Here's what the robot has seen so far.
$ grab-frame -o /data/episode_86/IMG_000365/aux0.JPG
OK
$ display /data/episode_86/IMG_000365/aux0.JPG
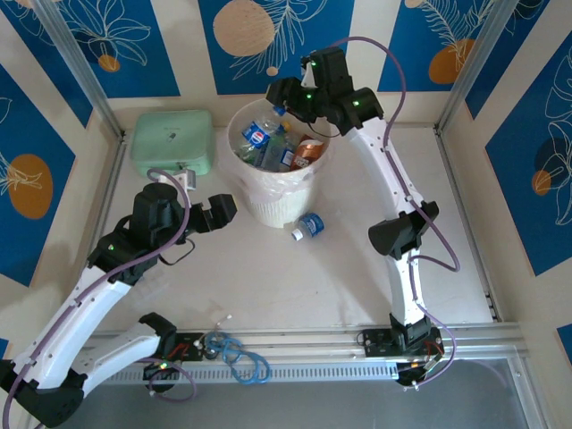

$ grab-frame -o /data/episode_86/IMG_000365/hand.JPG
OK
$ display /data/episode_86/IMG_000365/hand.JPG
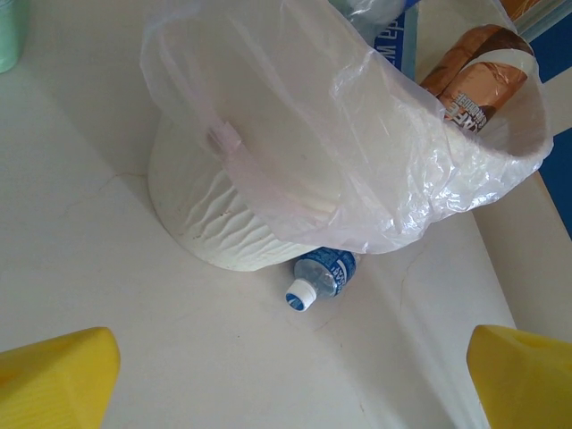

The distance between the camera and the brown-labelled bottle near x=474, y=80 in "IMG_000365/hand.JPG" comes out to 25 cm.
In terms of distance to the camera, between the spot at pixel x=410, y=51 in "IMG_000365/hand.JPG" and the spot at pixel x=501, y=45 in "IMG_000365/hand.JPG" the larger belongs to the spot at pixel x=501, y=45 in "IMG_000365/hand.JPG".
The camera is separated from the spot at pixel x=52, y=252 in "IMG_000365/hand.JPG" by 32 cm.
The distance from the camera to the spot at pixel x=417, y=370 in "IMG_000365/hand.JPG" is 49 cm.
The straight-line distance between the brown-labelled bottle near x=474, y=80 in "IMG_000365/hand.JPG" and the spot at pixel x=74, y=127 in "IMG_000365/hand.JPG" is 38 cm.
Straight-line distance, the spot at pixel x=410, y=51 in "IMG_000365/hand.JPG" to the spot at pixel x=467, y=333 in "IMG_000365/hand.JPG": 53 cm.
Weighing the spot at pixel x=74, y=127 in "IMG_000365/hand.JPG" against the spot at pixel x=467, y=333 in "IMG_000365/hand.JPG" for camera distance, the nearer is the spot at pixel x=74, y=127 in "IMG_000365/hand.JPG".
